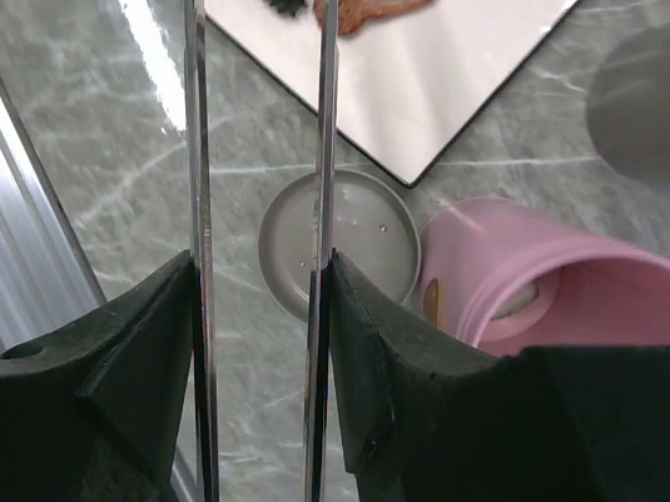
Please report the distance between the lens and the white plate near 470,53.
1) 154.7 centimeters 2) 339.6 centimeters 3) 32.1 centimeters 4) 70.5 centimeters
3
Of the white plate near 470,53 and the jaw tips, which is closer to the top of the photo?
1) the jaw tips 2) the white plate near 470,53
2
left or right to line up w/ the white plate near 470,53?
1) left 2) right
2
